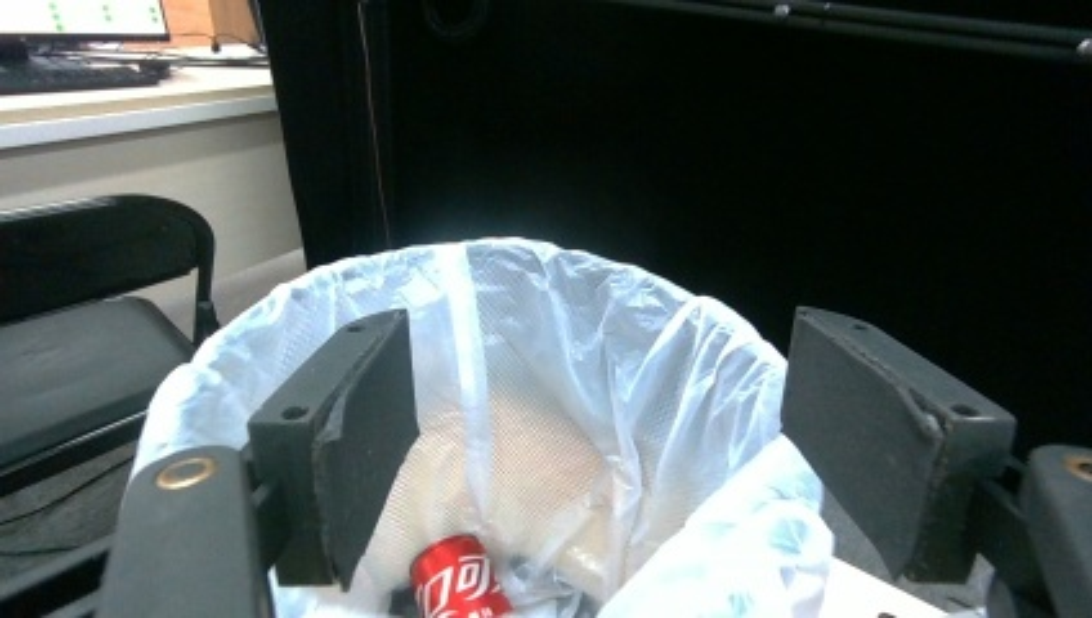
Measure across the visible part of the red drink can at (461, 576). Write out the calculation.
Actual size ≈ 5.5 cm
Edges: (413, 576), (495, 576)
Size in pixels = 495 - 413 = 82 px
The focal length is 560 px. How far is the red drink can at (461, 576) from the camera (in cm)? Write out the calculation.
Depth = focal length × actual size / size in pixels = 560 × 5.5 / 82 = 37.6 cm
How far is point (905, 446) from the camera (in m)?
0.075
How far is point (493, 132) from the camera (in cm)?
128.8
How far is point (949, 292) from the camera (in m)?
0.942
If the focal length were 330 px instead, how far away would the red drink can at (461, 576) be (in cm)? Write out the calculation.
Depth = focal length × actual size / size in pixels = 330 × 5.5 / 82 = 22.1 cm
